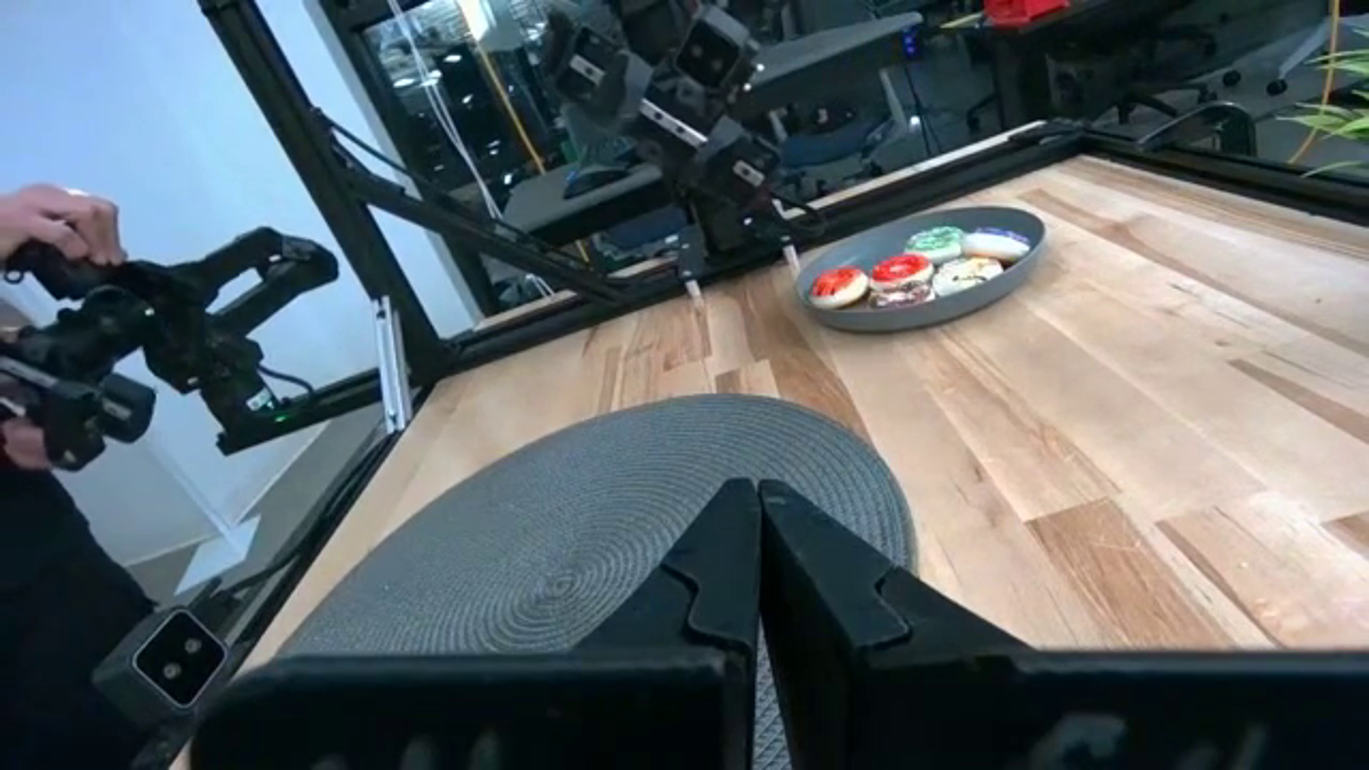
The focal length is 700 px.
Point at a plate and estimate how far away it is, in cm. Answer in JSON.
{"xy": [925, 313], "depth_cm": 48.4}
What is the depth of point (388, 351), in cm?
72.5
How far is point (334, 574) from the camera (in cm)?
46.7
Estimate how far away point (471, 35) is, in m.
3.42
